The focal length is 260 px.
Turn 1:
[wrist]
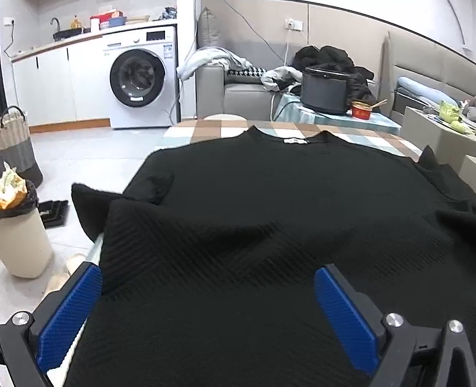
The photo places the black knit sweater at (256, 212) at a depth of thirty-seven centimetres.
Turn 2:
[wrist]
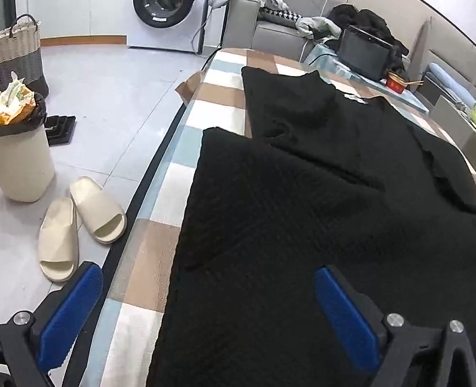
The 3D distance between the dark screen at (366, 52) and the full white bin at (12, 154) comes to one hundred sixty-six centimetres.
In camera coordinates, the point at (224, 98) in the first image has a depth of one hundred ninety-three centimetres.
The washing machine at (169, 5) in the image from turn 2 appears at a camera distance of one hundred sixty-three centimetres.
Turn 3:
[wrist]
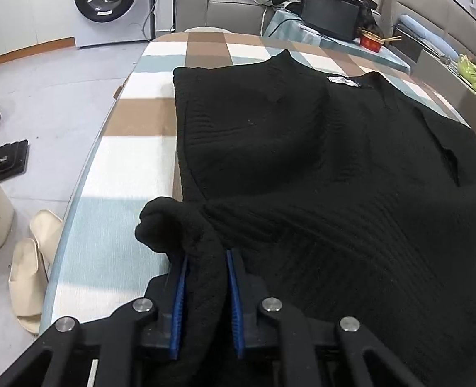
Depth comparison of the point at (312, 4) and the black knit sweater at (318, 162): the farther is the point at (312, 4).
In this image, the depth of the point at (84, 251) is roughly fifteen centimetres.
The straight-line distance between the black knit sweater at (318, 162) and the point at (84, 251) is nineteen centimetres.
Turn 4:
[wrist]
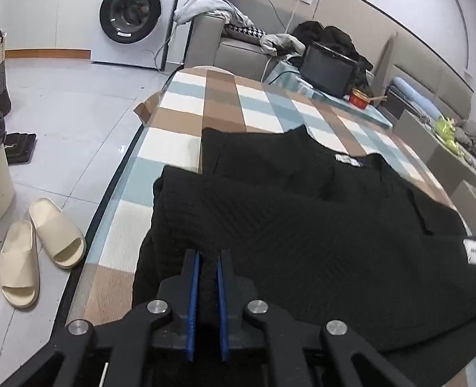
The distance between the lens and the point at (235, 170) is thirty-one centimetres.
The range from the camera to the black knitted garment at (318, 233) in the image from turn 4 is twenty-two centimetres.
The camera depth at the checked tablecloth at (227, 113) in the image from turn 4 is forty-three centimetres.
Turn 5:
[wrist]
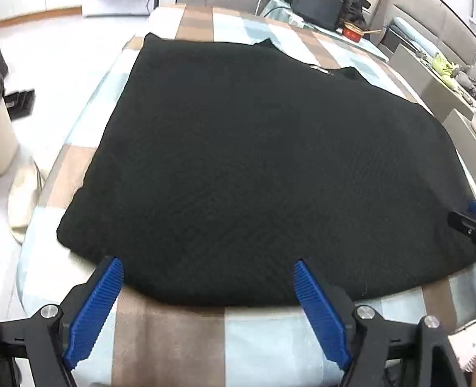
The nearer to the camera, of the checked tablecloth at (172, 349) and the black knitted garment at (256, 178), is the checked tablecloth.
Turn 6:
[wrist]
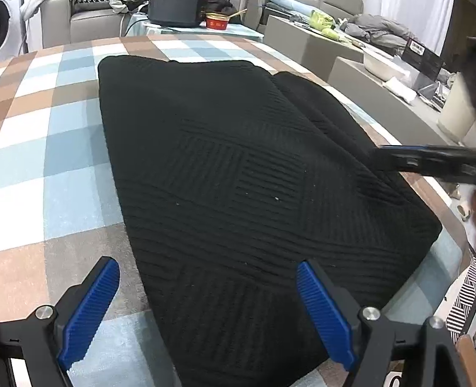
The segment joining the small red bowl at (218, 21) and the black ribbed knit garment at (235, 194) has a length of one hundred forty centimetres.
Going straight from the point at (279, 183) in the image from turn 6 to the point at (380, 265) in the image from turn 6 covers twelve centimetres.
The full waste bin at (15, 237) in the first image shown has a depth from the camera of sixty-six centimetres.
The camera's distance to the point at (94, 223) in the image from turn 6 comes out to eighteen centimetres.
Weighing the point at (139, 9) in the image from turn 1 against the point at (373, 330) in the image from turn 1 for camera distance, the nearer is the point at (373, 330) in the image from turn 1.
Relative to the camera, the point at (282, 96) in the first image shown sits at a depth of one hundred eighty-one centimetres.
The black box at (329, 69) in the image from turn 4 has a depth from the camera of one hundred twenty-six centimetres.
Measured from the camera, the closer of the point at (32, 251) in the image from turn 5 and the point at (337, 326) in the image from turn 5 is the point at (337, 326) in the image from turn 5.
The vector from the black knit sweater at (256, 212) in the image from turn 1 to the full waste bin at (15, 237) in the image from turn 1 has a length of eighty-seven centimetres.
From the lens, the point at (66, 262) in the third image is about fourteen centimetres away.
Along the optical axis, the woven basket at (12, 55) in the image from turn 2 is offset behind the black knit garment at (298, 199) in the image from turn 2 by forty-nine centimetres.
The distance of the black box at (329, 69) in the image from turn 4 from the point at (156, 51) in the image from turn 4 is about one hundred forty centimetres.
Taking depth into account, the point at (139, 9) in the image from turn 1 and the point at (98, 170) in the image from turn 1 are one hundred seventy-two centimetres apart.
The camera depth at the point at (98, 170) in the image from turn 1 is one hundred fifty-three centimetres.
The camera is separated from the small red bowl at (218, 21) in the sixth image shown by one hundred twenty-one centimetres.
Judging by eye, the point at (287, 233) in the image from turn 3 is fourteen centimetres from the camera.
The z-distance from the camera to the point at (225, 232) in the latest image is eighteen centimetres.
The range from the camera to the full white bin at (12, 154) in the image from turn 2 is fifty-six centimetres.
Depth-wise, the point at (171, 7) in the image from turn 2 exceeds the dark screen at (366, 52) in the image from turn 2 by fifty-one centimetres.
